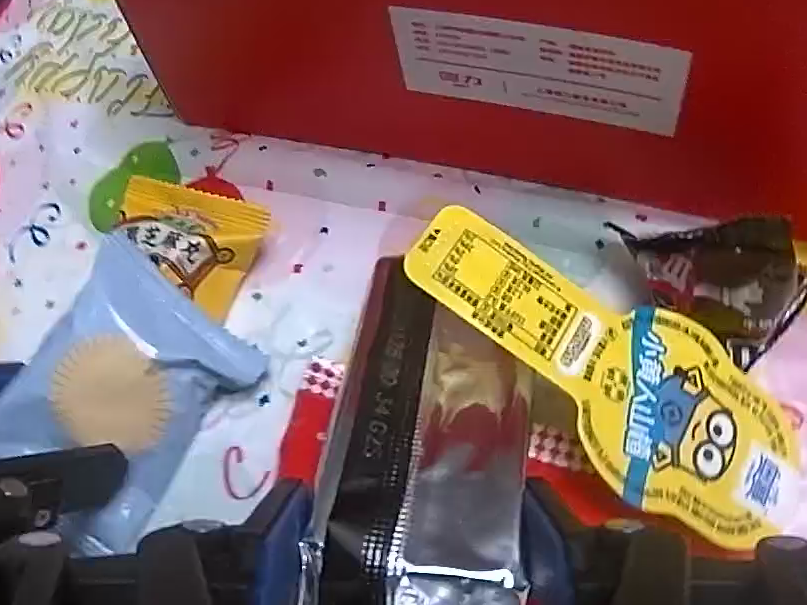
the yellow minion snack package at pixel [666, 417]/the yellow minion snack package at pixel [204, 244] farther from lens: the yellow minion snack package at pixel [204, 244]
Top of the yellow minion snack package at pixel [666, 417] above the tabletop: 1.9 inches
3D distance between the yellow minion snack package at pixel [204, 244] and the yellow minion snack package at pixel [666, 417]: 5.8 inches
